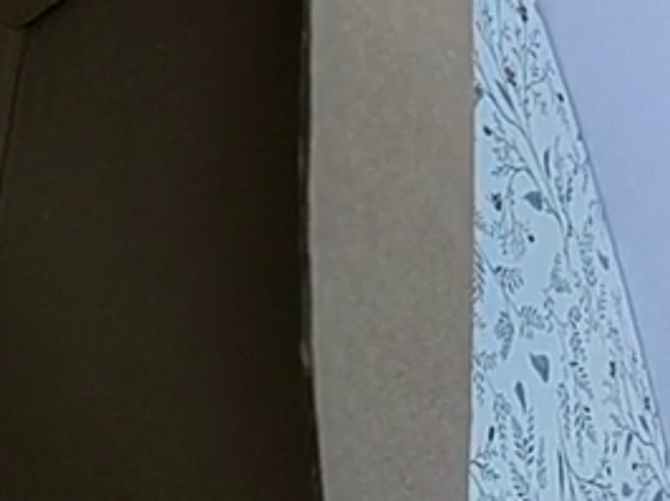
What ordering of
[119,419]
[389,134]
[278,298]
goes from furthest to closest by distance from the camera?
[119,419] → [278,298] → [389,134]

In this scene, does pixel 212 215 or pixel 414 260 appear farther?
pixel 212 215

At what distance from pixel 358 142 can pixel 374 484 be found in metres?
0.04

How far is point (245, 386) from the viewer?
167 mm

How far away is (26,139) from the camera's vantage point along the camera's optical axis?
0.24 meters

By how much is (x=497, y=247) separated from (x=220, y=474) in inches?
15.80

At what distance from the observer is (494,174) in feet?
1.82

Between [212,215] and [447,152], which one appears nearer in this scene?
[447,152]

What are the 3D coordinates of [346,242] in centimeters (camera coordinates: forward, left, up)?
(10.6, -0.1, 0.1)

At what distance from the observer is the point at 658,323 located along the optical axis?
2.399 feet

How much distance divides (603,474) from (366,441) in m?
0.59

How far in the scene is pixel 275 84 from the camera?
17.7cm

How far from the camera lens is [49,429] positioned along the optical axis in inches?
8.23

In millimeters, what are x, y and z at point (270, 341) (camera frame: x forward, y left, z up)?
(165, 12, -17)

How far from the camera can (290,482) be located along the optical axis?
0.15 meters

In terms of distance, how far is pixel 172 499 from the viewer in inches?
6.91

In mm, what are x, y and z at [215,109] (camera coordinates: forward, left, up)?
(189, 27, 31)

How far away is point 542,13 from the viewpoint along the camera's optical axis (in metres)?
0.67

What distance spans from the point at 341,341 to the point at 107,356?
0.367ft

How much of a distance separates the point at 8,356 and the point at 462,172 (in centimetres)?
15.1

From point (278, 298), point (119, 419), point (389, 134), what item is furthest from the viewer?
point (119, 419)

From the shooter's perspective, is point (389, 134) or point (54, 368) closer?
point (389, 134)
